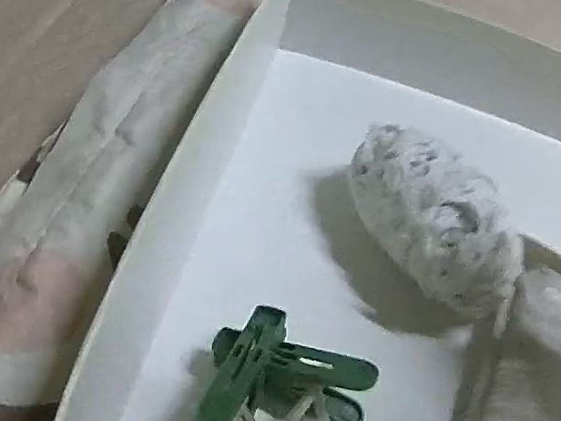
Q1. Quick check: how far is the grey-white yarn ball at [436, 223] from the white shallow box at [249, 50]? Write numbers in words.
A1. Eleven centimetres

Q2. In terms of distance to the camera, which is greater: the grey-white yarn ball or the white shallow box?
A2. The white shallow box

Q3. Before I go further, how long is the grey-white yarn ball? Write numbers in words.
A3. Eight centimetres

